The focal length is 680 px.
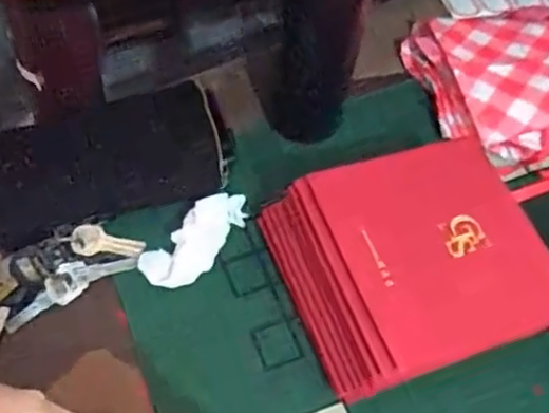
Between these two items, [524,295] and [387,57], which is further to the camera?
[387,57]

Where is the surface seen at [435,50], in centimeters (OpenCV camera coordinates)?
(14.2, -14.1, 61.8)

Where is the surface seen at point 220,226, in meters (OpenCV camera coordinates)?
(-0.043, 0.015, 0.520)

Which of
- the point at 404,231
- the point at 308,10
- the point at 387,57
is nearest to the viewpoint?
the point at 404,231

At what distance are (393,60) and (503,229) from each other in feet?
0.905

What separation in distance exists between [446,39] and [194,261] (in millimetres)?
305

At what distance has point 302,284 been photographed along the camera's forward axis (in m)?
0.486

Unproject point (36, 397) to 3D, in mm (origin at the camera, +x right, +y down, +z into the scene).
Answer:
(-132, 105, 372)

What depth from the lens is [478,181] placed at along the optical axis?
0.501 meters

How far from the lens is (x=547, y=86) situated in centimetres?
58.6

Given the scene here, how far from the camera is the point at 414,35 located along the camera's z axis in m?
0.636

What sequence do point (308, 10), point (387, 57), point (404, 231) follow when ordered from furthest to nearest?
point (387, 57), point (308, 10), point (404, 231)

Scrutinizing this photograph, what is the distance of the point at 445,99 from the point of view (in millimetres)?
602

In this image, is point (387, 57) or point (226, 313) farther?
point (387, 57)

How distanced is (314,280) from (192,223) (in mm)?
98

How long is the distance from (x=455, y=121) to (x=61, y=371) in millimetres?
376

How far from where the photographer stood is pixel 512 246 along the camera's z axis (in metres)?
0.489

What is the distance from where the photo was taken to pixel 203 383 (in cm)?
49.2

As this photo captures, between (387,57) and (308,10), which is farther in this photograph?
(387,57)

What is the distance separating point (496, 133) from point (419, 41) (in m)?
0.113

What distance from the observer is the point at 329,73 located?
575 millimetres

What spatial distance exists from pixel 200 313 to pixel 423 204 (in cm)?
17.9

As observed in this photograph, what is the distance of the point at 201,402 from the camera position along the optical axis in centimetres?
48.6
